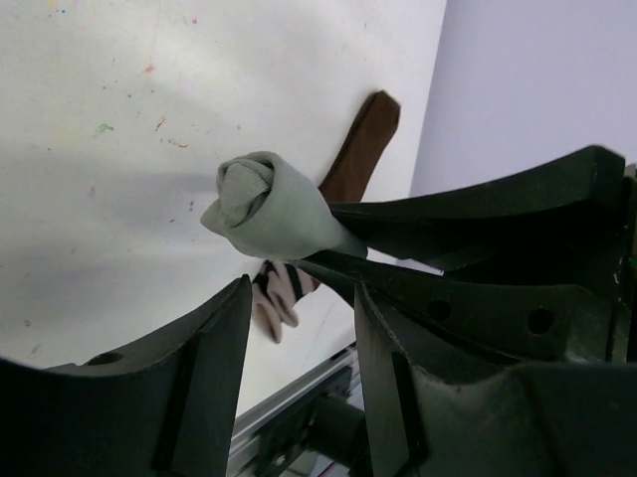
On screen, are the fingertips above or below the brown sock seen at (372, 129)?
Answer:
Below
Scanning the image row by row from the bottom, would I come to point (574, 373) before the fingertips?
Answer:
Yes
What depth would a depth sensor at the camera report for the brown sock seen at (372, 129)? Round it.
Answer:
42 cm
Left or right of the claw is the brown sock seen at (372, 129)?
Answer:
Right
